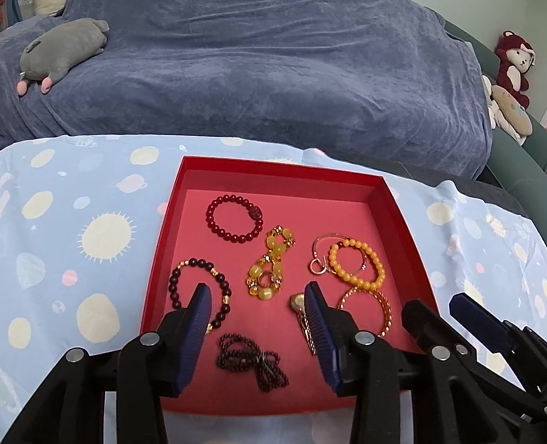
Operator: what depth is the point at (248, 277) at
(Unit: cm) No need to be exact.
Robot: About 25 centimeters.
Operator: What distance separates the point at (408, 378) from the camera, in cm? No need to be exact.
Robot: I'd estimate 7 centimeters.
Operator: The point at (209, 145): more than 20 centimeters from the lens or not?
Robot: yes
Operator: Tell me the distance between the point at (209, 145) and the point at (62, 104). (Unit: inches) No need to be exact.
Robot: Straight line: 27 inches.
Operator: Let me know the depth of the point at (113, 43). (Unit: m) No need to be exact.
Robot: I'd say 0.83 meters.
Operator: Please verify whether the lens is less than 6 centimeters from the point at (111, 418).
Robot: no
